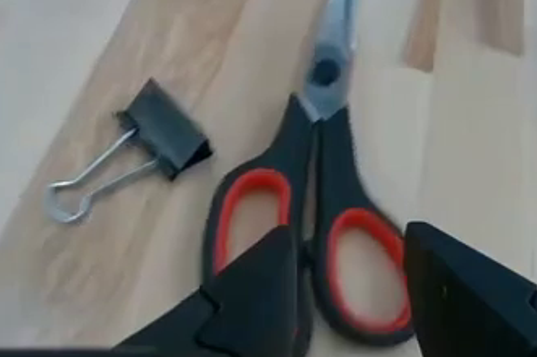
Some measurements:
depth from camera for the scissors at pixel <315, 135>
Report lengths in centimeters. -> 20.6
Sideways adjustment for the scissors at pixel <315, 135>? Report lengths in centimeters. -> left by 0.7
